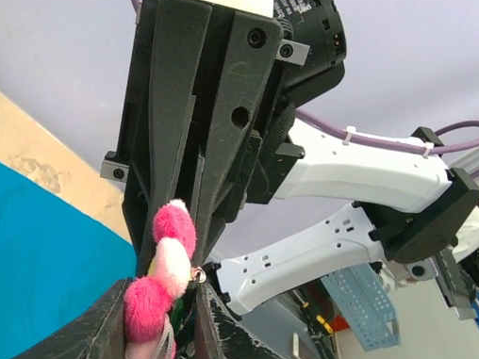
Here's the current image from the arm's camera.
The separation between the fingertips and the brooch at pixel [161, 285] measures 0.026 m.
